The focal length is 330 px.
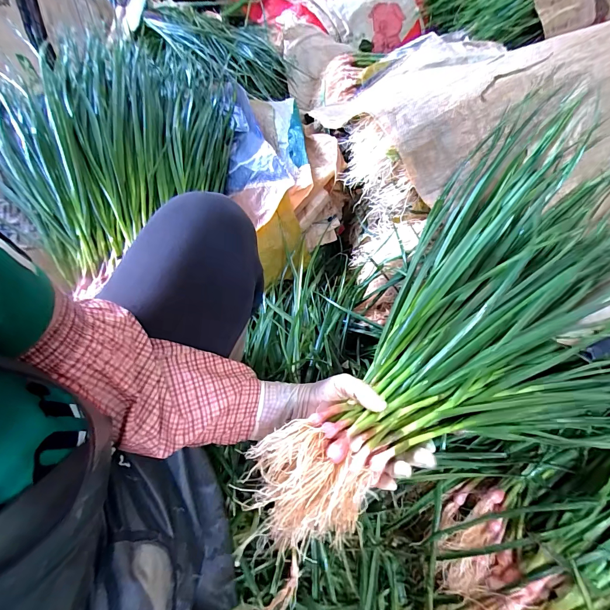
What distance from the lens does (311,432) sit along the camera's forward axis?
304 mm

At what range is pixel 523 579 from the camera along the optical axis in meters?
0.379

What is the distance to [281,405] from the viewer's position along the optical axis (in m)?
0.375

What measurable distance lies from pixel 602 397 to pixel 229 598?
531 mm

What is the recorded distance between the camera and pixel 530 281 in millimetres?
417

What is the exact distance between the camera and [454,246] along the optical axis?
46.1 cm

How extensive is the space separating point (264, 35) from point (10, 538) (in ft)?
4.282

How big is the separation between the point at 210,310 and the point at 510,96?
20.23 inches

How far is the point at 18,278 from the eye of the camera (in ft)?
0.722

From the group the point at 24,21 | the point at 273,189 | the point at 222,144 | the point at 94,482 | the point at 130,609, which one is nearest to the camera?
the point at 94,482

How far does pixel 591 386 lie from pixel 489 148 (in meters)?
0.350

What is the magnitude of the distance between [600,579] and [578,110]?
1.901ft

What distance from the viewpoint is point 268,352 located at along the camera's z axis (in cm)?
60.8

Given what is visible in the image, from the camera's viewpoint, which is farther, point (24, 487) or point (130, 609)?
point (130, 609)

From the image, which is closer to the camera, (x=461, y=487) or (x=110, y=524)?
(x=110, y=524)

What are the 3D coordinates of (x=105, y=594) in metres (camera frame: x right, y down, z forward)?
(-0.165, 0.239, 0.272)

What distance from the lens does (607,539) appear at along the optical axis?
1.191ft

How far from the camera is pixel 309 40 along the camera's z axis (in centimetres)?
100.7

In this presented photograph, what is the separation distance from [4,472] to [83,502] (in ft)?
0.210

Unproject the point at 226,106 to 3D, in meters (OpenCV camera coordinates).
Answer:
(-0.191, -0.484, 0.803)

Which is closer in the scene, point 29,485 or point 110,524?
point 29,485

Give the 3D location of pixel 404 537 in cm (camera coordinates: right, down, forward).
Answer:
(14.2, 33.3, 47.3)

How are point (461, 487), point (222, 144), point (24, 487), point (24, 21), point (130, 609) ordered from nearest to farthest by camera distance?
point (24, 487) < point (130, 609) < point (461, 487) < point (222, 144) < point (24, 21)
